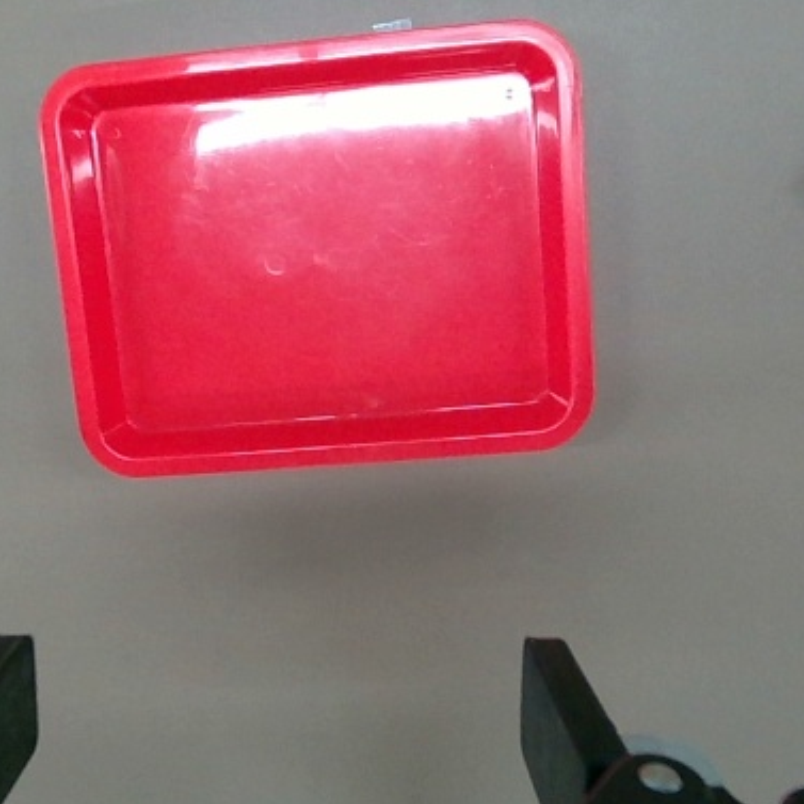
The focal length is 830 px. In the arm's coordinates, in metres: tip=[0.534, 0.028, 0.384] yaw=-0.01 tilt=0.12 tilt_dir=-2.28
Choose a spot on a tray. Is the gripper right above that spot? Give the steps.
Tray: pixel (323, 237)
Going straight down, the gripper lands at: (361, 332)
Offset right in the picture ≈ -0.025 m
Offset up in the picture ≈ 0.064 m
Picture right, in the arm's axes = (cos(yaw), sin(yaw)) = (cos(-0.01), sin(-0.01)) = (1.000, -0.010)
Picture up, in the arm's axes = (-sin(yaw), cos(yaw)) = (0.010, 1.000)
Move = offset right × picture right + offset up × picture up = -0.025 × (1.000, -0.010) + 0.064 × (0.010, 1.000) = (-0.024, 0.064) m
Goal = tip + move = (0.534, 0.028) + (-0.024, 0.064) = (0.510, 0.092) m
Distance to move = √((-0.024)² + 0.064²) = 0.068 m
Lined up (within 0.02 m)? 0.068 ≥ 0.02, so no
